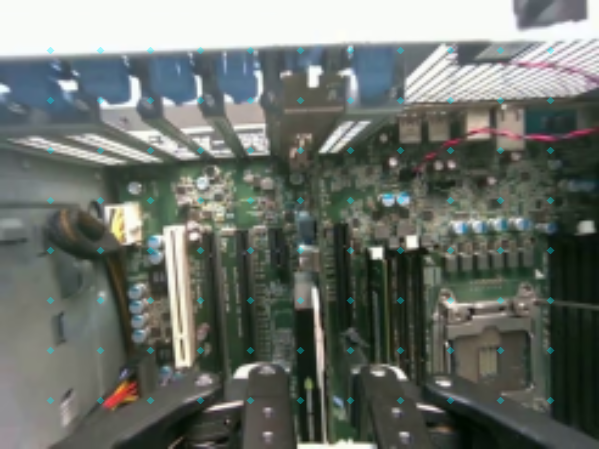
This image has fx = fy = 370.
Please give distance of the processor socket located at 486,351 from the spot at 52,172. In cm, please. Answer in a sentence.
Measured in 3D, the distance from the processor socket located at 486,351 to the spot at 52,172 is 27.4 cm.
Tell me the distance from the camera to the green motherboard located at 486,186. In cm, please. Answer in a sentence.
Measured from the camera, the green motherboard located at 486,186 is 23.9 cm away.
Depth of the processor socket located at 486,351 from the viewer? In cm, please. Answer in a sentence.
The depth of the processor socket located at 486,351 is 24.4 cm.
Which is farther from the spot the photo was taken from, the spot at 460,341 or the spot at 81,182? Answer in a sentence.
Between the spot at 460,341 and the spot at 81,182, the greater distance from the camera belongs to the spot at 460,341.
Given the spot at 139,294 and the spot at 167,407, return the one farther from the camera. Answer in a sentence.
Of the spot at 139,294 and the spot at 167,407, the one sitting further away is the spot at 139,294.
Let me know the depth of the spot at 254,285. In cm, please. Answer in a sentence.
The photo places the spot at 254,285 at a depth of 23.3 cm.
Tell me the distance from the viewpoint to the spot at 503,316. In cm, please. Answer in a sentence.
In camera coordinates, the spot at 503,316 has a depth of 24.1 cm.
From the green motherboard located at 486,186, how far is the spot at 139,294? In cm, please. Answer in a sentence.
Taking depth into account, the green motherboard located at 486,186 and the spot at 139,294 are 23.0 cm apart.
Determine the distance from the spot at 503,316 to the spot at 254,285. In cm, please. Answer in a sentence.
The distance separating the spot at 503,316 and the spot at 254,285 is roughly 16.5 cm.
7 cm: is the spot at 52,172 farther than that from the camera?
Yes
